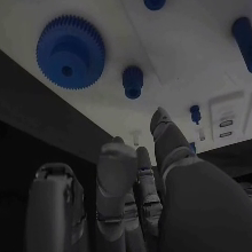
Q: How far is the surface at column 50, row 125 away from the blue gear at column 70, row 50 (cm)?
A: 14.2 cm
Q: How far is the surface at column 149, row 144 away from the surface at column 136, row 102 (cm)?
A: 10.9 cm
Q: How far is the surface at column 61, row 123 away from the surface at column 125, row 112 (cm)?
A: 9.9 cm
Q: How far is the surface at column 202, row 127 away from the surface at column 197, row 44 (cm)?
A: 15.4 cm
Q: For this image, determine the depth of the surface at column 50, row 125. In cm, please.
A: 23.5 cm
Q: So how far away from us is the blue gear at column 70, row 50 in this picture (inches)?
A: 4.8 in
